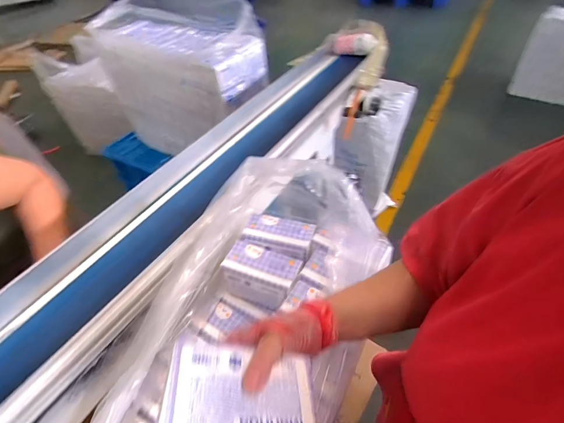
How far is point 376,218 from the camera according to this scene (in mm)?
1696

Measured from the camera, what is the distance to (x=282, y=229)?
0.573m

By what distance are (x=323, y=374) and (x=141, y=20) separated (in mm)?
1508

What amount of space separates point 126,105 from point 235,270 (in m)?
1.185

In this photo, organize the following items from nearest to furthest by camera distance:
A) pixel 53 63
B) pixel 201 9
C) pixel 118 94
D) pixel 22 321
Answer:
pixel 22 321, pixel 201 9, pixel 118 94, pixel 53 63

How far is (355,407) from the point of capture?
69.3 centimetres

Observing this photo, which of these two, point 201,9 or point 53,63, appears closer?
point 201,9

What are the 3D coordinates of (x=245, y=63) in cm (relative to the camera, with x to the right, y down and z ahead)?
(-12.0, -48.8, 107.3)

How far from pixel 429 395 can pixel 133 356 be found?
16.37 inches

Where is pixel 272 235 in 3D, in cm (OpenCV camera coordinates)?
(-1.7, 4.2, 56.1)

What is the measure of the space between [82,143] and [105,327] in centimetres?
229.5

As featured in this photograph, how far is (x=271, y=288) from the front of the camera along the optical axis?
503mm

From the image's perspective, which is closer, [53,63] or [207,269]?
[207,269]

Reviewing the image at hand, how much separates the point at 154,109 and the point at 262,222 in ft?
3.274

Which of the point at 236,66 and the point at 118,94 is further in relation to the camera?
the point at 118,94

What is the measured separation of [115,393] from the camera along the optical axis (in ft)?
1.355

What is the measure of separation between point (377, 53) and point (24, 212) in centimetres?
103.0

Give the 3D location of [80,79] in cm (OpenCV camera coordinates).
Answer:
(-116.5, -76.4, 188.8)

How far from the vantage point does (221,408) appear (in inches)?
9.41

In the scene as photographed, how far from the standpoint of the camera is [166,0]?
1.270 metres

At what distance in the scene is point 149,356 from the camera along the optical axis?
1.401 ft

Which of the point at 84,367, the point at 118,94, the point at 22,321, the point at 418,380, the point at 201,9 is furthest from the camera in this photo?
the point at 118,94

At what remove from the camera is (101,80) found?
6.017ft
